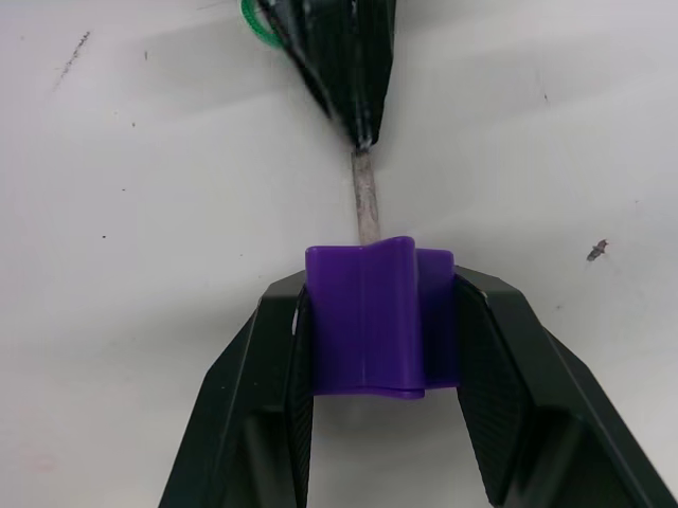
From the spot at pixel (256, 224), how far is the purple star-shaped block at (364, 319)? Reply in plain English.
Close to 0.040 metres.
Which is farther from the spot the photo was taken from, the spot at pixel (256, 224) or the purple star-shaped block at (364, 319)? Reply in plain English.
The spot at pixel (256, 224) lies farther out.
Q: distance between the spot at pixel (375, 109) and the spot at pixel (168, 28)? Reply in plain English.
Roughly 0.068 metres in a straight line.
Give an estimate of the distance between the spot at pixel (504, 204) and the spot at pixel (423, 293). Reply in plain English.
They're about 0.041 metres apart.
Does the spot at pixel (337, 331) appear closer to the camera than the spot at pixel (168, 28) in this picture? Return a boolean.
true
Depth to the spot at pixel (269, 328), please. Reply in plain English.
0.070 metres from the camera.
